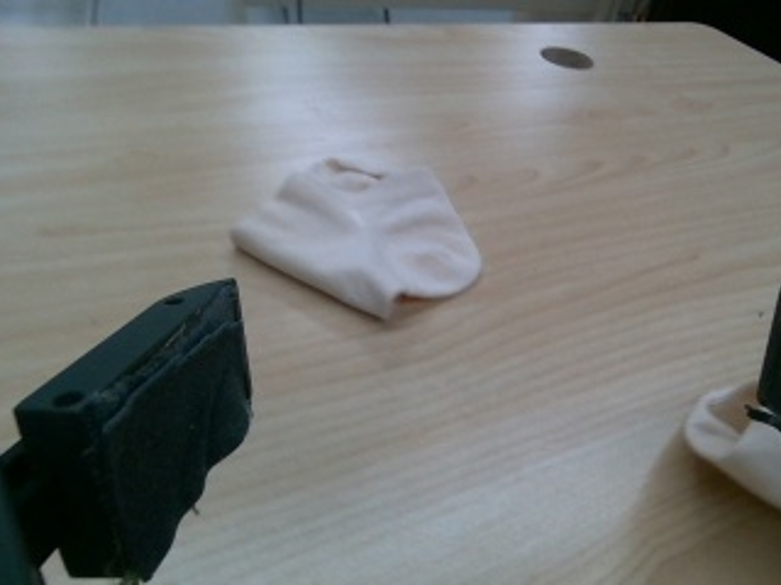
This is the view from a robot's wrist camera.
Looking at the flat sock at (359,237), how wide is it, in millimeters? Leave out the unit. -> 98
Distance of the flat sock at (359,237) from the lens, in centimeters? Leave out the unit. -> 23.8
